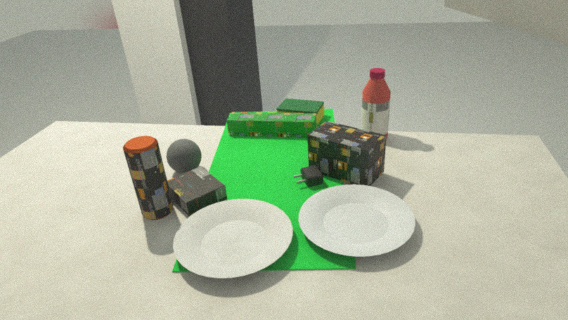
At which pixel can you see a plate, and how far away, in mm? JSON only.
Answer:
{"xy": [232, 238], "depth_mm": 639}

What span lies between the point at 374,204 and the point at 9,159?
2.594 ft

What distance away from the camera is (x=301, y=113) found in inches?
36.84

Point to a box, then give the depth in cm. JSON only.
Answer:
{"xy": [347, 153], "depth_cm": 72.5}

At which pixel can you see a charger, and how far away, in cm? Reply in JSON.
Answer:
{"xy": [310, 176], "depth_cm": 74.3}

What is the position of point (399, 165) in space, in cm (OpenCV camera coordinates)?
(21.8, 1.0, 80.1)

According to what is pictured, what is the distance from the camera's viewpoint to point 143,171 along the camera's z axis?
65.0cm

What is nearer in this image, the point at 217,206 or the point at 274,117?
the point at 217,206

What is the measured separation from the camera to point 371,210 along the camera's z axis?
0.676 metres

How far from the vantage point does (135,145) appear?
2.122 feet

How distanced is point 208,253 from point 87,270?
175 mm

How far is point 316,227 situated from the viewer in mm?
639

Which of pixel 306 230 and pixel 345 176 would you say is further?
pixel 345 176

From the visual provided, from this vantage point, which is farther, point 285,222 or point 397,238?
point 285,222

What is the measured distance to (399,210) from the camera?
659mm

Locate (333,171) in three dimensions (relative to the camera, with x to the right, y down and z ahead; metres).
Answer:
(0.090, 0.021, 0.763)

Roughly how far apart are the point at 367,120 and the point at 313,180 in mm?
208

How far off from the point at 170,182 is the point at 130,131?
33.3 cm

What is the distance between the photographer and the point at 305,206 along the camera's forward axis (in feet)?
2.229

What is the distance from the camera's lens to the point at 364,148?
27.68 inches
